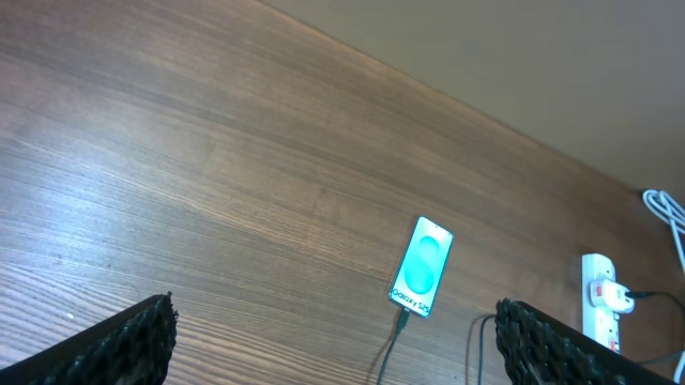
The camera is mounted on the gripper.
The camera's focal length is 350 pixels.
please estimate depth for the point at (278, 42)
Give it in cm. Somewhere near 58.5 cm.
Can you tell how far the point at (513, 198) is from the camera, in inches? It's roughly 25.8 in from the lens.
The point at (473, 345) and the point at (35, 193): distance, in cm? Just about 61.9 cm.
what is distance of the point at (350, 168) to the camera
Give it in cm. About 55.5 cm.
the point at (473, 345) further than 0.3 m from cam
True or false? True
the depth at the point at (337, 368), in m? Looks like 0.452 m.
